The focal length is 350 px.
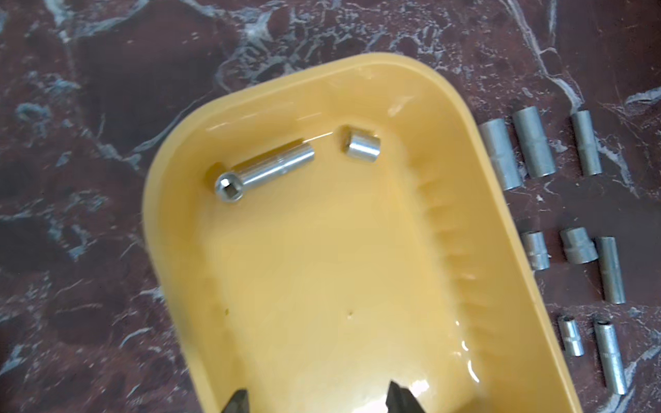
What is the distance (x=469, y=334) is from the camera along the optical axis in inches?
9.18

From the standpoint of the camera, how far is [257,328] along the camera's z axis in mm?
206

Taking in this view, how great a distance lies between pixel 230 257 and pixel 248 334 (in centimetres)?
4.4

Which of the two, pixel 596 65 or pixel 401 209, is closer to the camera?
pixel 401 209

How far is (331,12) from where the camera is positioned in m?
0.24

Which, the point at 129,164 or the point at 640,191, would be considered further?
the point at 640,191

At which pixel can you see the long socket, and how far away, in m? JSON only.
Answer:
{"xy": [265, 172], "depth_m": 0.208}

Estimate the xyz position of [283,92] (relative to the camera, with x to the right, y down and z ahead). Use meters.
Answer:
(-0.022, -0.051, 0.165)

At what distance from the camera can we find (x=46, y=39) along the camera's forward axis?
7.76 inches

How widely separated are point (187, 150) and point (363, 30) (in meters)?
0.16

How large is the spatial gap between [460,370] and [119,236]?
22.9 centimetres

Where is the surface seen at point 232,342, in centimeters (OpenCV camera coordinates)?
(-5.7, 7.4, 20.0)

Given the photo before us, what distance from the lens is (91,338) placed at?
0.19 meters

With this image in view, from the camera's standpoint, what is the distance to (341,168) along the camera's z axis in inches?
9.03

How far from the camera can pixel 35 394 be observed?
0.18 metres

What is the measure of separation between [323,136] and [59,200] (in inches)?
6.19

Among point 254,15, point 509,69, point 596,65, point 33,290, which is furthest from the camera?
point 596,65

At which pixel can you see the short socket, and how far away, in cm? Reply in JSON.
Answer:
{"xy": [361, 146], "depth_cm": 21.9}

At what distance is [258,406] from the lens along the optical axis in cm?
20.1
